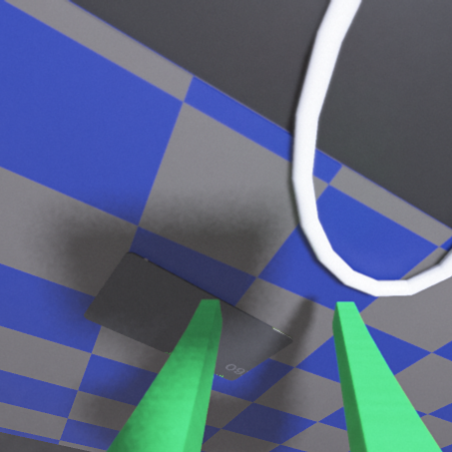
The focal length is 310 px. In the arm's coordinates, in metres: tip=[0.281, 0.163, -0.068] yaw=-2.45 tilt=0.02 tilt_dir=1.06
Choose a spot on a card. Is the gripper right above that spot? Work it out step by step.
Card: at (168, 310)
Where the gripper would land: (278, 268)
Gap right in the picture ≈ -0.050 m
Gap up in the picture ≈ -0.027 m
Picture right, in the arm's axes = (cos(yaw), sin(yaw)) = (cos(-2.45), sin(-2.45)) = (-0.770, -0.638)
Picture up, in the arm's axes = (-sin(yaw), cos(yaw)) = (0.638, -0.770)
Move = gap right × picture right + gap up × picture up = -0.050 × (-0.770, -0.638) + (-0.027) × (0.638, -0.770) = (0.021, 0.053) m
Goal = tip + move = (0.281, 0.163) + (0.021, 0.053) = (0.302, 0.216) m
Distance to move = √(0.021² + 0.053²) = 0.057 m
Lined up (within 0.02 m)? 0.057 ≥ 0.02, so no
